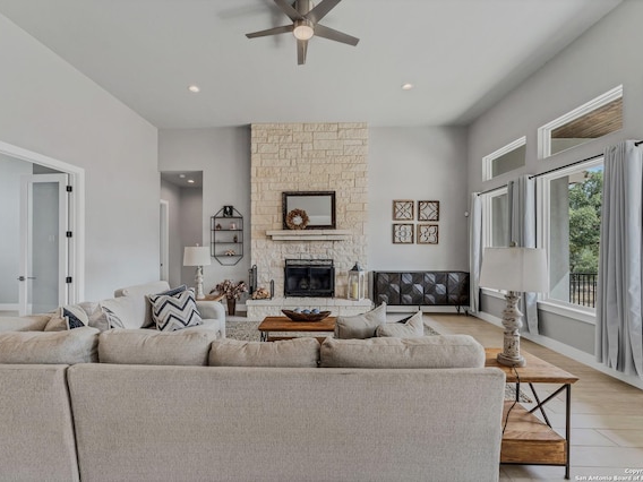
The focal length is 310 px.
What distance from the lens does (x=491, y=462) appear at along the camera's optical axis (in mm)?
1377

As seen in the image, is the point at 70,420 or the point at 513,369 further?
the point at 513,369

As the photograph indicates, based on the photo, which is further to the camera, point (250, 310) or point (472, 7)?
point (250, 310)

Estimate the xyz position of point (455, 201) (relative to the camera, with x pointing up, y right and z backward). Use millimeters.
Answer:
(734, 2504, -5963)

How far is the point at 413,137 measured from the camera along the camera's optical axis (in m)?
5.93

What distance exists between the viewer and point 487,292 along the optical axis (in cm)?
534

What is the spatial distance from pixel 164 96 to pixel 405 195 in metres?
4.32

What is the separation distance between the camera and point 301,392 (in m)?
1.32

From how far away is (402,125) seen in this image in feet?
19.1

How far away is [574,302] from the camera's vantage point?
3.70 meters

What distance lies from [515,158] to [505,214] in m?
0.85

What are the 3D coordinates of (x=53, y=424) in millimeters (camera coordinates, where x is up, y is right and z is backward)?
(-791, -1153, -1300)

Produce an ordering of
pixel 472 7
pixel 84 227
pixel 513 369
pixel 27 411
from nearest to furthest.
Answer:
1. pixel 27 411
2. pixel 513 369
3. pixel 472 7
4. pixel 84 227

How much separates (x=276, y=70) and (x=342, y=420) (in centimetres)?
388

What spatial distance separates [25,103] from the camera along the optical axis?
309cm

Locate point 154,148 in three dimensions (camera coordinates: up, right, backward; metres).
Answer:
(1.73, -3.13, -5.73)

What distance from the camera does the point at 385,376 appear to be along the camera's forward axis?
133 centimetres

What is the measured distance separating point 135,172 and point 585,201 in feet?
20.6

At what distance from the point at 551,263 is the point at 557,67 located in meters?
2.32

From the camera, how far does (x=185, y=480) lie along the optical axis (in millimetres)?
1341

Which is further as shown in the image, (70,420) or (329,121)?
(329,121)

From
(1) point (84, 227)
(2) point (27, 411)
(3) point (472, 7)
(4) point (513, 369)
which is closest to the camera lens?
(2) point (27, 411)

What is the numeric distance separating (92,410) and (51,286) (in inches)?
135
